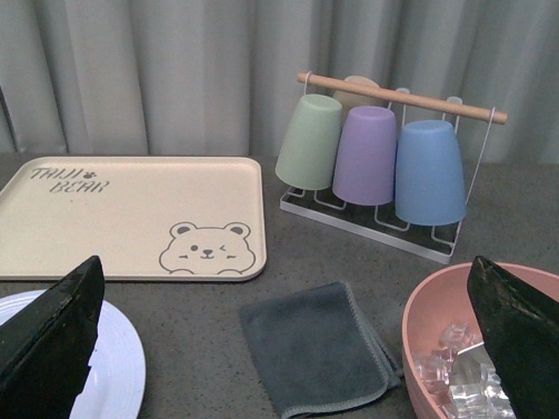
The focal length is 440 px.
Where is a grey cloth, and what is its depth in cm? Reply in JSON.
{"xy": [322, 361], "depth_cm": 40.9}
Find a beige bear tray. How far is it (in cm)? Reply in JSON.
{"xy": [162, 218], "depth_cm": 61.5}
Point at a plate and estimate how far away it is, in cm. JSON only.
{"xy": [108, 403], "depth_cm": 35.8}
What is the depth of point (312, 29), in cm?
66.8
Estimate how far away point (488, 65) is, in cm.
71.9
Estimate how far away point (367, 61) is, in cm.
69.7
